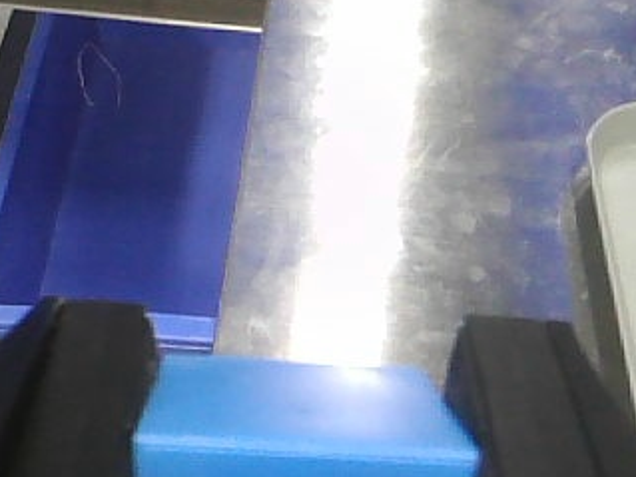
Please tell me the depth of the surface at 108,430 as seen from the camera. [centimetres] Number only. 9.3
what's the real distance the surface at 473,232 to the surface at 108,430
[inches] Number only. 11.7
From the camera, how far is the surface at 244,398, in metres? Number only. 0.105
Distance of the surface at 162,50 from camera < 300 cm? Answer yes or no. yes
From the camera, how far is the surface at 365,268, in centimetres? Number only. 36.4
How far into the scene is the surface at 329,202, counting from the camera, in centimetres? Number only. 38.1
